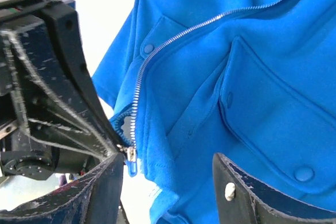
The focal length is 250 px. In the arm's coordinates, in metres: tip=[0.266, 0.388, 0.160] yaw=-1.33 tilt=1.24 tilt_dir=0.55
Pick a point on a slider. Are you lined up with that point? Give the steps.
Slider: pixel (130, 153)
Where the gripper would land, going straight down: (259, 170)
Gap right in the image ~ -0.058 m
Gap up in the image ~ 0.009 m
Image right, in the arm's axes = (cos(yaw), sin(yaw)) = (cos(-1.33), sin(-1.33)) = (0.238, -0.971)
Image up, in the arm's axes = (-sin(yaw), cos(yaw)) = (0.971, 0.238)
Move = gap right * image right + gap up * image up = -0.058 * (0.238, -0.971) + 0.009 * (0.971, 0.238) = (-0.005, 0.058) m
New position = tip + move = (0.266, 0.388) + (-0.005, 0.058) = (0.261, 0.446) m
Distance to move = sqrt((-0.005)**2 + 0.058**2) = 0.058 m
Lined up (within 0.02 m)? 0.058 >= 0.02, so no
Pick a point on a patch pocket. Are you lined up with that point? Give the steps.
Patch pocket: pixel (287, 128)
Where the gripper would land, going straight down: (259, 170)
Gap right in the image ~ 0.032 m
Gap up in the image ~ 0.038 m
Image right, in the arm's axes = (cos(yaw), sin(yaw)) = (cos(-1.33), sin(-1.33)) = (0.238, -0.971)
Image up, in the arm's axes = (-sin(yaw), cos(yaw)) = (0.971, 0.238)
Move = gap right * image right + gap up * image up = 0.032 * (0.238, -0.971) + 0.038 * (0.971, 0.238) = (0.045, -0.022) m
New position = tip + move = (0.266, 0.388) + (0.045, -0.022) = (0.311, 0.366) m
Distance to move = sqrt(0.045**2 + (-0.022)**2) = 0.050 m
Lined up (within 0.02 m)? 0.050 >= 0.02, so no
